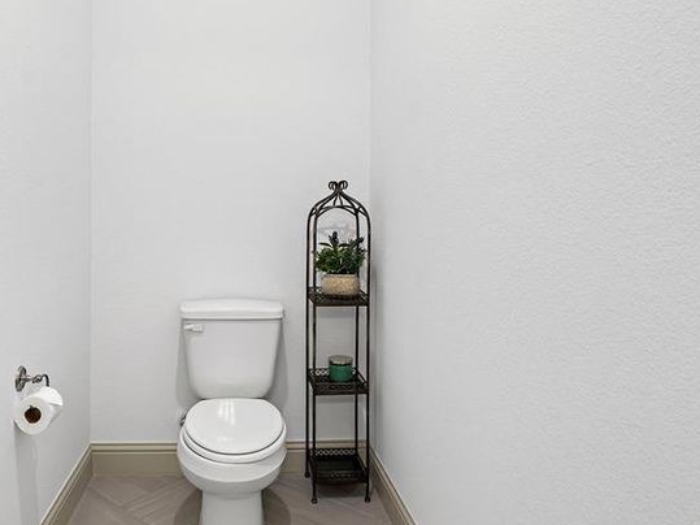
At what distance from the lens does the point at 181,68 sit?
226 cm

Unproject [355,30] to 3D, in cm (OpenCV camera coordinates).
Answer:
(1, -94, 240)

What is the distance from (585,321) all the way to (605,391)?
0.36 feet

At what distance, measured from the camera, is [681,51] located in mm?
771

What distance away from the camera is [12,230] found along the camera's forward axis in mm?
1383

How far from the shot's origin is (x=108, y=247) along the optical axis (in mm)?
2215

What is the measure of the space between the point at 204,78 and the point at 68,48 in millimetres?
557

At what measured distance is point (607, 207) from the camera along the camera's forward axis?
2.97ft

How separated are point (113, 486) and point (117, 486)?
0.02 meters

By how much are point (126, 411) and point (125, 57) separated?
1.44m

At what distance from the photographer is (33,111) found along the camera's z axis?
5.05ft

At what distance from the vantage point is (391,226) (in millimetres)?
2058

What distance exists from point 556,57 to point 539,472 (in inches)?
28.2

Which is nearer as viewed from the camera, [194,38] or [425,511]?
[425,511]

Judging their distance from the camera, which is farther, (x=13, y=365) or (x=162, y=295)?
(x=162, y=295)

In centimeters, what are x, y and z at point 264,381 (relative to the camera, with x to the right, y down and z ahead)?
(-34, 46, 218)

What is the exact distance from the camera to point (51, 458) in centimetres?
171

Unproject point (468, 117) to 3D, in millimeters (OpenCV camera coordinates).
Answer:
(264, -336, 1408)

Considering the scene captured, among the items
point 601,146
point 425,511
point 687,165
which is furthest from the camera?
point 425,511

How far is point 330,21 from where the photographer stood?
238cm

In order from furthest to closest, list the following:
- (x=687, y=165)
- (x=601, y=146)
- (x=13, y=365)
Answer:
(x=13, y=365) > (x=601, y=146) > (x=687, y=165)

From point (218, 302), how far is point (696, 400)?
1.73 metres

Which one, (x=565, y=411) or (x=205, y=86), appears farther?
(x=205, y=86)
